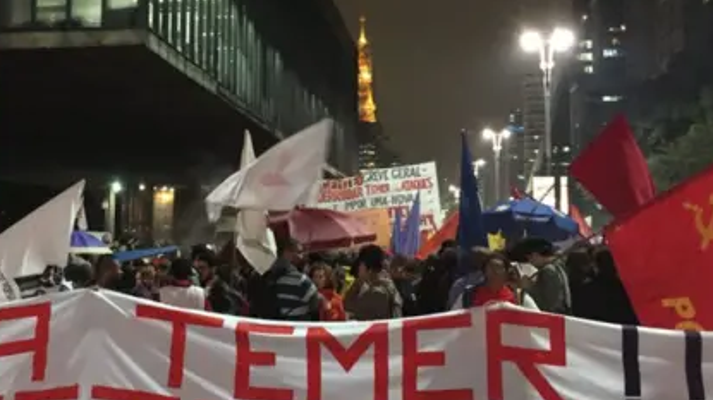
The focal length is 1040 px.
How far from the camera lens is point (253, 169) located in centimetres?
926

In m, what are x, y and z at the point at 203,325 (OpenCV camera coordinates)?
(-0.94, 0.77, 6.33)

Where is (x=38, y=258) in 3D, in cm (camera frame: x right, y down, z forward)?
(-229, 42, 736)

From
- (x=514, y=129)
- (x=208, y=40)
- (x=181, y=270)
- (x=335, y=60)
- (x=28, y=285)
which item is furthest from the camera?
(x=335, y=60)

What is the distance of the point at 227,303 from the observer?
1039 cm

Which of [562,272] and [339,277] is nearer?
[562,272]

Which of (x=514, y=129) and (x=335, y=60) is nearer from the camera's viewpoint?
(x=514, y=129)

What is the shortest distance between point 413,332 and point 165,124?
2750cm

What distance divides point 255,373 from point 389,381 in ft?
2.65

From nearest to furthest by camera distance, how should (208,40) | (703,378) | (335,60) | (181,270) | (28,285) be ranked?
(703,378), (181,270), (28,285), (208,40), (335,60)

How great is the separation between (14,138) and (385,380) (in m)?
29.8

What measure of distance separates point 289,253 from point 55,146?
2942 cm

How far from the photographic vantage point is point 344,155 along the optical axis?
6921cm

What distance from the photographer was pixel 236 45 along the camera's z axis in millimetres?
32035

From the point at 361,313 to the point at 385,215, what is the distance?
33.1 feet

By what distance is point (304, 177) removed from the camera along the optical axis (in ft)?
31.0

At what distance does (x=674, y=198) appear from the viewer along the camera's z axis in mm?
6336

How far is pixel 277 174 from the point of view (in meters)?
9.35

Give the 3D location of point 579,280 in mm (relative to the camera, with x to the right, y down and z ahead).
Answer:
(1867, 677, 8857)

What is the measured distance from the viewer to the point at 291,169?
9.39 meters

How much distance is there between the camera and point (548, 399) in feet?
20.1

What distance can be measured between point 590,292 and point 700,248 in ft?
7.30

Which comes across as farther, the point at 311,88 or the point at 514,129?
the point at 311,88
